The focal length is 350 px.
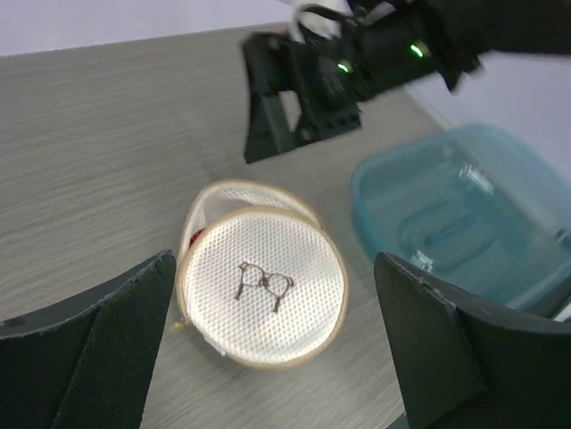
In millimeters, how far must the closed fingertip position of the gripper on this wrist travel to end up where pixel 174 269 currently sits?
46

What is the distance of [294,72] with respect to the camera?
0.28 meters

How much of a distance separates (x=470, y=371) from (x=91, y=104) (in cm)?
57.5

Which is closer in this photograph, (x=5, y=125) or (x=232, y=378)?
(x=232, y=378)

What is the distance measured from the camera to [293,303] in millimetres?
328

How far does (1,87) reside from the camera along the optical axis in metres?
0.49

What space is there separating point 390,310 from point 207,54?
0.62m

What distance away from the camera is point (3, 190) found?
0.41 m

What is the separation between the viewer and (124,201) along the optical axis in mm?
435

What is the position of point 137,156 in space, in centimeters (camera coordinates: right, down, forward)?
(-20.2, -8.1, 47.5)

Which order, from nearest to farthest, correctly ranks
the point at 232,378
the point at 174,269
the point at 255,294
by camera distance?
the point at 174,269 < the point at 255,294 < the point at 232,378

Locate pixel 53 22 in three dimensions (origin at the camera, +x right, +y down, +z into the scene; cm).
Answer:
(-35.5, -29.4, 52.7)

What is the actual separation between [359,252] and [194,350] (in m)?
0.24

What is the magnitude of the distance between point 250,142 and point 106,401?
0.28 metres

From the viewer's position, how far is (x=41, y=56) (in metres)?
0.54

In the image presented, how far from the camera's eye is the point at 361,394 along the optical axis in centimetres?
37.5

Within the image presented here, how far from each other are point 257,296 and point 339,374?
0.465 ft

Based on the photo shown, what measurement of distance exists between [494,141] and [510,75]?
0.525 feet

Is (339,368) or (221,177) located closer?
(339,368)

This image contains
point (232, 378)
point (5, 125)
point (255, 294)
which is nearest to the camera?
point (255, 294)

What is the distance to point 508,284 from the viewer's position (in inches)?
19.66

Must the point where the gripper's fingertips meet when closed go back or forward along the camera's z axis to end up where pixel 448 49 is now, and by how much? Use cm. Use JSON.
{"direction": "forward", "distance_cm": 7.5}

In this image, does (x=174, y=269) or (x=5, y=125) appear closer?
(x=174, y=269)

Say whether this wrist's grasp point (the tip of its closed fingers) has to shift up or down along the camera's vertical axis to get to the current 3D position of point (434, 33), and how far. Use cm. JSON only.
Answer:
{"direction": "up", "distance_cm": 13.7}

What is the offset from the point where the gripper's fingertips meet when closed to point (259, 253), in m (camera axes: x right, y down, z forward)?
(-0.023, 0.018, 0.196)

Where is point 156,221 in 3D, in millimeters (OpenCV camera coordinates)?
(-160, 6, 431)

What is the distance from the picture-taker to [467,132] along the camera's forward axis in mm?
577
